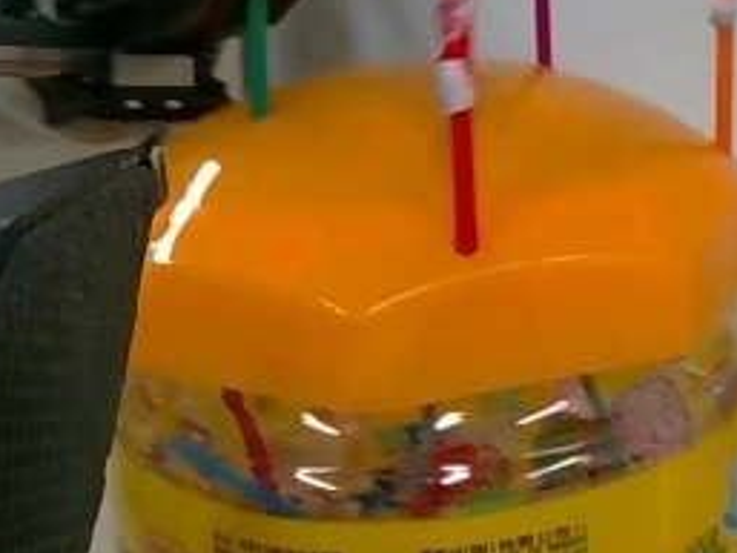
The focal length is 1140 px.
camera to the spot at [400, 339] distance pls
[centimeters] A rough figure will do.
18 centimeters.
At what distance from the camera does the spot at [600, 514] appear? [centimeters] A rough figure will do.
19 centimeters.
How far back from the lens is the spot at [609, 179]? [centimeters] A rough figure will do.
I'd say 20 centimeters.
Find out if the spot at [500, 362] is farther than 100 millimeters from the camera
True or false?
true
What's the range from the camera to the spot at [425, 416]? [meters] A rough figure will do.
I'd estimate 0.18 meters.
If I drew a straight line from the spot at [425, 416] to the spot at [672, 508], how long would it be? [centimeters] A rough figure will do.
Straight line: 5 centimeters.
